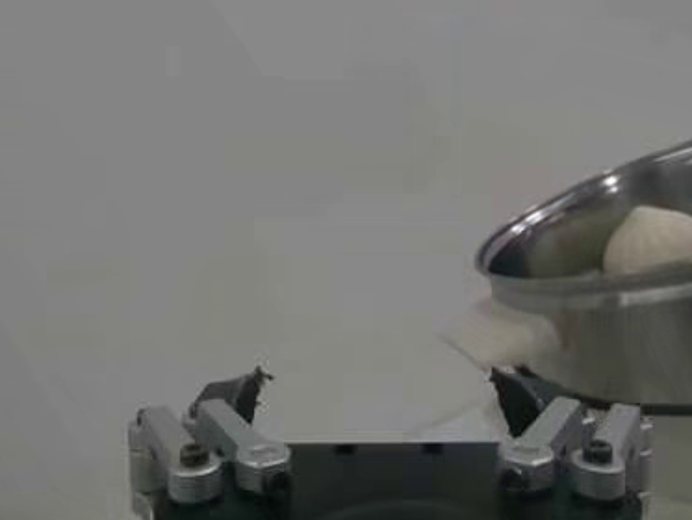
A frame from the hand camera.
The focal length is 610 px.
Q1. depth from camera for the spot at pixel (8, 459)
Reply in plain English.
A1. The z-distance from the camera to the spot at pixel (8, 459) is 63.6 centimeters.

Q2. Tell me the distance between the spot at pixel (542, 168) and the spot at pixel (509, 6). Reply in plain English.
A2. Measured point to point, the spot at pixel (542, 168) and the spot at pixel (509, 6) are 17.2 centimeters apart.

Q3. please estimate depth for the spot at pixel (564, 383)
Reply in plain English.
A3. Looking through the camera, the spot at pixel (564, 383) is about 33.1 centimeters away.

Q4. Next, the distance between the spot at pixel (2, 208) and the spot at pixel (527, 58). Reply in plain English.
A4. The straight-line distance between the spot at pixel (2, 208) and the spot at pixel (527, 58) is 55.2 centimeters.

